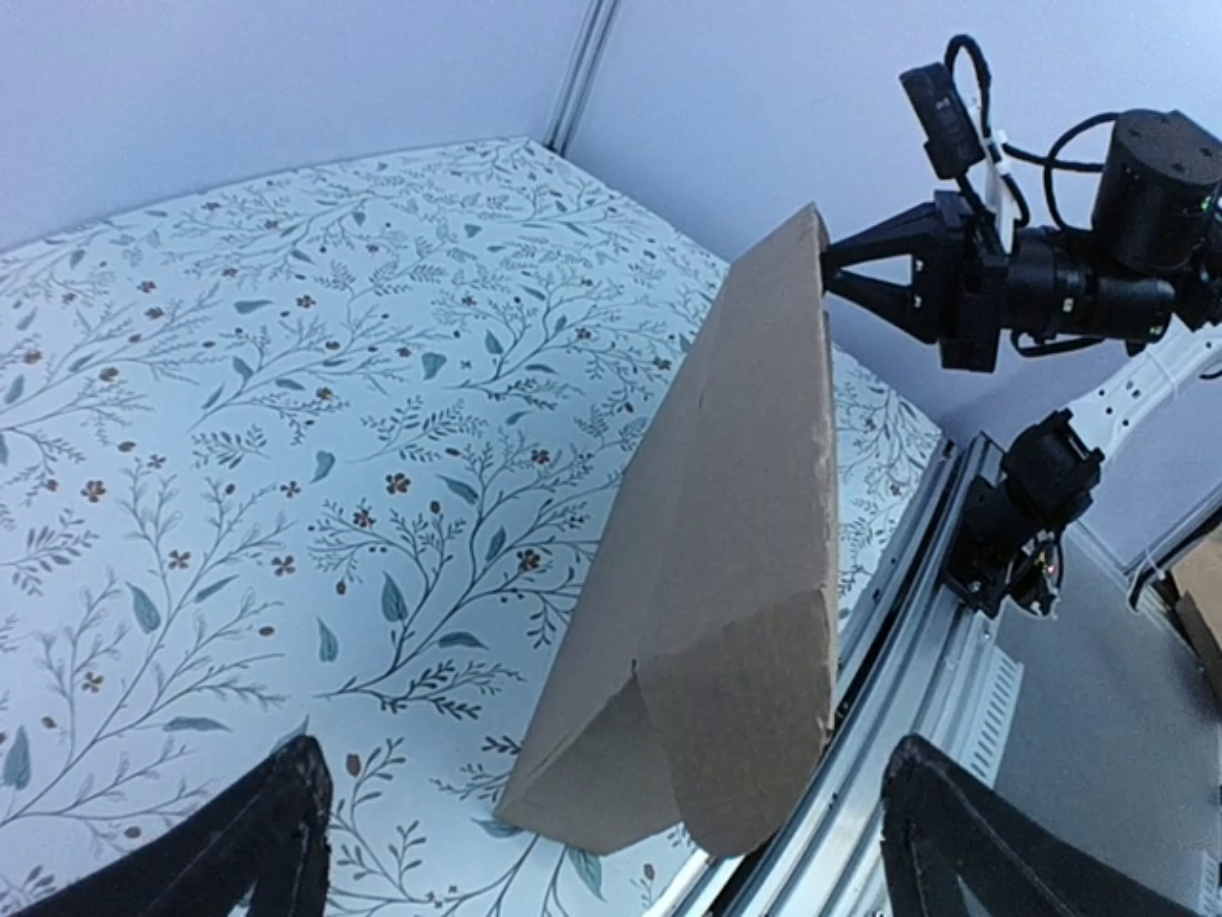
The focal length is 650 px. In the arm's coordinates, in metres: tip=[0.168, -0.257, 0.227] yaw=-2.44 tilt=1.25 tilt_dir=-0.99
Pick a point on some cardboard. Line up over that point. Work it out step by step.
Cardboard: pixel (684, 711)
Where the gripper would land: (436, 897)
Error right in the picture ≈ 0.031 m
Error up in the picture ≈ 0.030 m
Picture right, in the arm's axes = (cos(yaw), sin(yaw)) = (cos(-2.44), sin(-2.44)) = (-0.764, -0.645)
Picture up, in the arm's axes = (-sin(yaw), cos(yaw)) = (0.645, -0.764)
Move = error right × picture right + error up × picture up = 0.031 × (-0.764, -0.645) + 0.030 × (0.645, -0.764) = (-0.004, -0.043) m
New position = tip + move = (0.168, -0.257) + (-0.004, -0.043) = (0.164, -0.300) m
Length of the move = √((-0.004)² + (-0.043)²) = 0.043 m
Already lined up (within 0.02 m)? 0.043 ≥ 0.02, so no
